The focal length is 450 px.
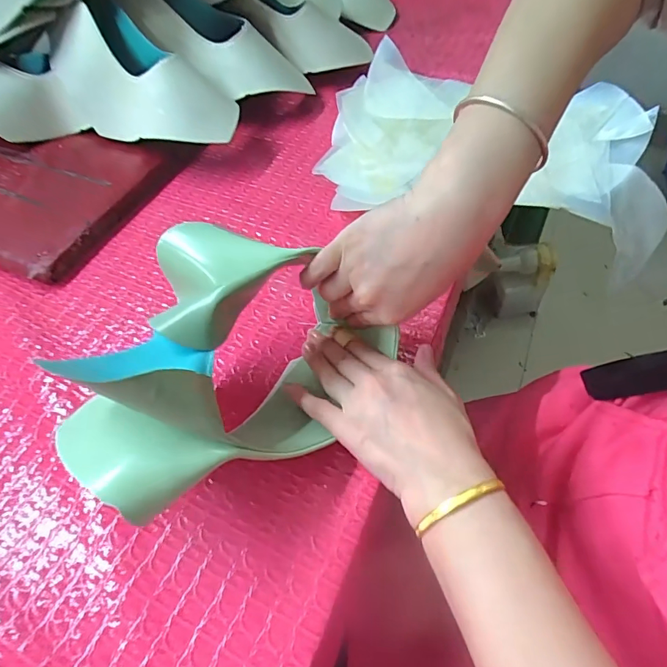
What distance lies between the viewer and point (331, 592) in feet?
0.831

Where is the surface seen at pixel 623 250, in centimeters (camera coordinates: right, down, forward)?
(28.0, -8.0, 42.9)

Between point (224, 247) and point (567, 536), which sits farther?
point (567, 536)

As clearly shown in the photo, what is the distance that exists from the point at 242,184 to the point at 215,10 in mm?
228

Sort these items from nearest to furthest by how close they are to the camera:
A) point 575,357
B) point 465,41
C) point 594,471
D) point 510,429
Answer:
point 594,471 → point 510,429 → point 465,41 → point 575,357

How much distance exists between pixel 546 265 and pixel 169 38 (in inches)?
38.33

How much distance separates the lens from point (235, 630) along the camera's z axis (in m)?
0.247

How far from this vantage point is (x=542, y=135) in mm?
234

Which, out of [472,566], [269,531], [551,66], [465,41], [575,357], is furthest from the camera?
[575,357]

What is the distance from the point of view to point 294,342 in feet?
1.161

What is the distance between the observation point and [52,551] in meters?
0.277

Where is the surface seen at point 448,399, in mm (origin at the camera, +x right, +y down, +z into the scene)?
(72, 41, 278)

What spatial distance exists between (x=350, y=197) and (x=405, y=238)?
0.216m

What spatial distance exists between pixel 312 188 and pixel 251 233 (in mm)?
85

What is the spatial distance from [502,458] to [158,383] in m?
0.331

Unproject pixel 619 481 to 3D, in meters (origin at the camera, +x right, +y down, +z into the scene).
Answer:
(0.204, 0.105, 0.318)

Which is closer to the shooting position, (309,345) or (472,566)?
(472,566)

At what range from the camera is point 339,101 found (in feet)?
1.734

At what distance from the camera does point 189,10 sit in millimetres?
516

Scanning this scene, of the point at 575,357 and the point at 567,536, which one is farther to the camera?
the point at 575,357

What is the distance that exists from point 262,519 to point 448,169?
0.233m

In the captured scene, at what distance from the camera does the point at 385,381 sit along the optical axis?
0.280 metres

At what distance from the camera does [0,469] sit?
0.311 metres
